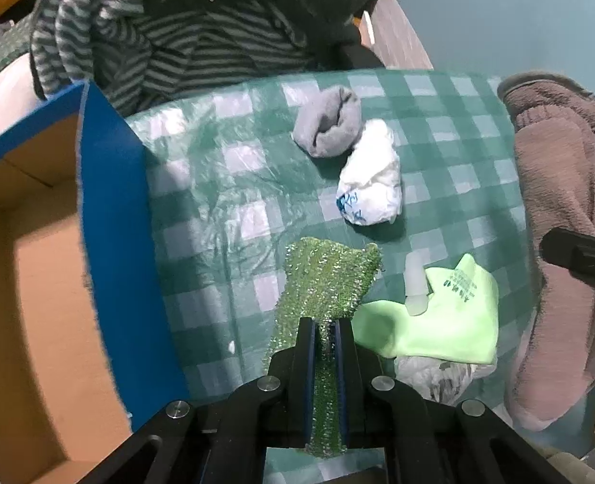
Query: How far are the open blue cardboard box at (108, 223) and the white crumpled bag at (371, 180) from each other, in inches? Tell me briefly.
Result: ~7.3 in
Query: Could you figure out which of the green checked tablecloth at (237, 194) and the mitten at (558, 223) is farther away? Answer in a sentence.
Result: The green checked tablecloth is more distant.
Query: The sparkly green cloth at (328, 281) is how far from the camera, in inches? Answer in a sentence.
Result: The depth is 5.5 in.
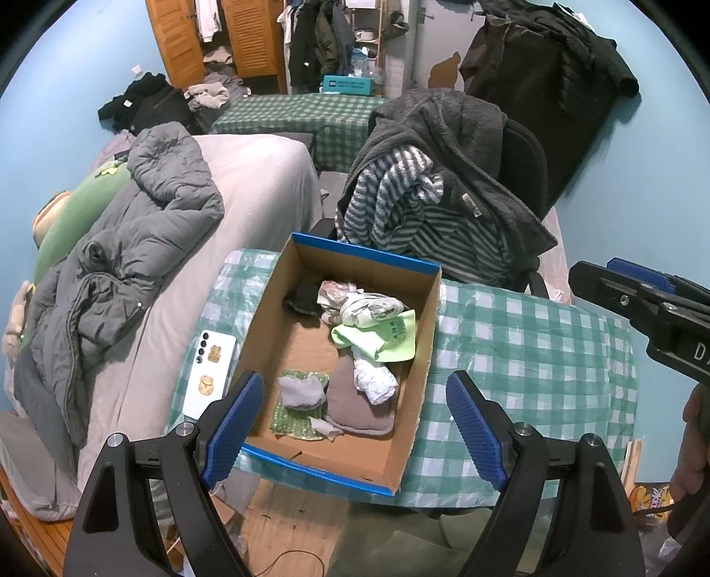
Query: How far are the white phone at (211, 372) and the green checked table at (532, 350) from each other, in inches? Tell me briefly.
Result: ~22.7 in
Query: Could you figure out which of the green checked table at (532, 350) and the white crumpled sock at (375, 381) is farther away? Answer in a sentence.
Result: The green checked table is more distant.
Query: The blue-edged cardboard box at (283, 279) is how far from the camera, in inches? Answer in a sentence.
Result: The depth is 16.0 in.
